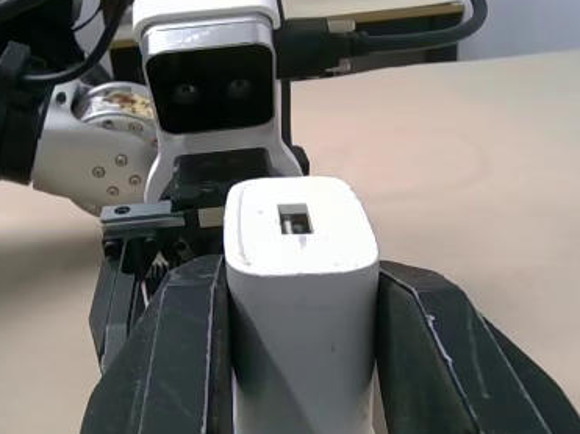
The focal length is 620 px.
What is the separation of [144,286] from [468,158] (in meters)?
0.32

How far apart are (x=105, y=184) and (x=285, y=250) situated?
21.9cm

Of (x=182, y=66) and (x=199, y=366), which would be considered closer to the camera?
(x=199, y=366)

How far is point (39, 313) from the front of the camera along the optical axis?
0.952 ft

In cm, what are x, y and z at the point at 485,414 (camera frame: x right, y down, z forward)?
(1.9, 2.0, 6.4)

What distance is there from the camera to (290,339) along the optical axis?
8.8cm

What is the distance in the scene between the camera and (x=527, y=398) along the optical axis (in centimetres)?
6.6

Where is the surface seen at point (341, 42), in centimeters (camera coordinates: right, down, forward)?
(1.8, -6.1, 21.8)

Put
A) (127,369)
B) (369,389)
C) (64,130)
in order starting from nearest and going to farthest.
1. (127,369)
2. (369,389)
3. (64,130)

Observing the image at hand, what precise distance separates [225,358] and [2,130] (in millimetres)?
234

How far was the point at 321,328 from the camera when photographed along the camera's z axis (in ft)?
0.29

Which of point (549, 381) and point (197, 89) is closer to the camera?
point (549, 381)

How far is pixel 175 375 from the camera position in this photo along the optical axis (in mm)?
65

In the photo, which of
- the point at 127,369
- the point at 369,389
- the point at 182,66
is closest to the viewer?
the point at 127,369

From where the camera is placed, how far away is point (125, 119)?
0.925 feet

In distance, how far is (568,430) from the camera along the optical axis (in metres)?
0.06

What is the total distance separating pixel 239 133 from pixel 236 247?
0.417 ft

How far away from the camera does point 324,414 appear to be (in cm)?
9.5

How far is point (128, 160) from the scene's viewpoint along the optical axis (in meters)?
0.28

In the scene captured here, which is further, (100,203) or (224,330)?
(100,203)

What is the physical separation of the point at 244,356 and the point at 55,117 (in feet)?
0.72

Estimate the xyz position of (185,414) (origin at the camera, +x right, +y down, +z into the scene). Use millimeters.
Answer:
(-10, 19, 61)

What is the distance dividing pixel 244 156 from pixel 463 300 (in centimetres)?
14.3
